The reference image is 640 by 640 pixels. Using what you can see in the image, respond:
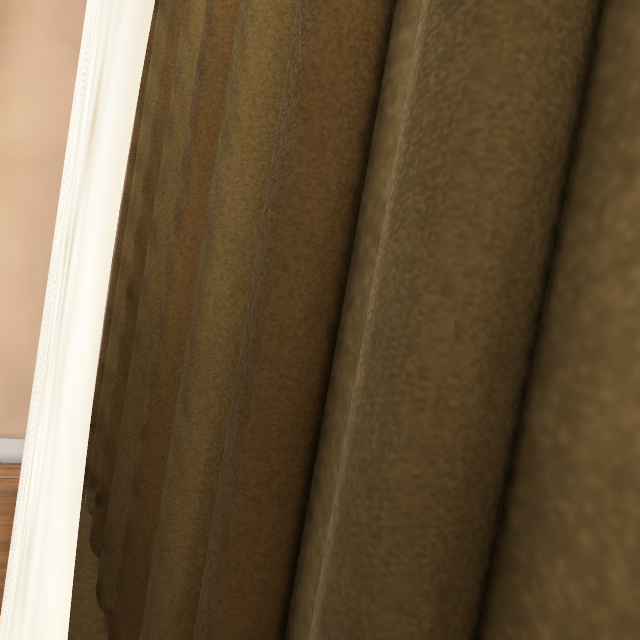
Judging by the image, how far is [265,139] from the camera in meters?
0.818

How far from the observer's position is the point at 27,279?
231.3 centimetres

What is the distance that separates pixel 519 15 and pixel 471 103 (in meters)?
0.054

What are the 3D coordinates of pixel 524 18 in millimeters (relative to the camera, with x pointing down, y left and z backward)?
(-173, -117, -331)

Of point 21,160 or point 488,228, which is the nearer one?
point 488,228

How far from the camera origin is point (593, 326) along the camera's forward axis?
1.079 feet

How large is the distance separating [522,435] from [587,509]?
60 mm

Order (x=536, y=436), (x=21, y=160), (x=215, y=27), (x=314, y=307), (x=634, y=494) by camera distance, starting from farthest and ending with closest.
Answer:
1. (x=21, y=160)
2. (x=215, y=27)
3. (x=314, y=307)
4. (x=536, y=436)
5. (x=634, y=494)

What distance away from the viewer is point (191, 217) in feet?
3.491

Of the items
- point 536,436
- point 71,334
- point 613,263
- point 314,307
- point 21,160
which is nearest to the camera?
point 71,334

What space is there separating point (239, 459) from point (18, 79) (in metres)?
2.200

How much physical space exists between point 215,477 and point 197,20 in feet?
3.271

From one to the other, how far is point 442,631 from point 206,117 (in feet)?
3.075

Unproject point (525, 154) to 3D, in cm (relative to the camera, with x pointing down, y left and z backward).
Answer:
(-9.7, -12.1, -33.9)

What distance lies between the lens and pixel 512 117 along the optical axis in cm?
33.5

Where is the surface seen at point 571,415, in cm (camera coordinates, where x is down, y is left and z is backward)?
(5.5, -14.6, -33.5)

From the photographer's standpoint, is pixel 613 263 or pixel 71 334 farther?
pixel 613 263

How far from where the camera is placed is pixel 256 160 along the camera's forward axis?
0.819 meters

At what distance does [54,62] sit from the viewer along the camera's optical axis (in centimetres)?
225.2

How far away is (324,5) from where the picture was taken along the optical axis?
57.3 centimetres

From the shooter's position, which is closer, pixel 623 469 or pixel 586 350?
pixel 623 469

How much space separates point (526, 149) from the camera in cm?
33.9

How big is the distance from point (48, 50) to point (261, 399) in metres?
2.225
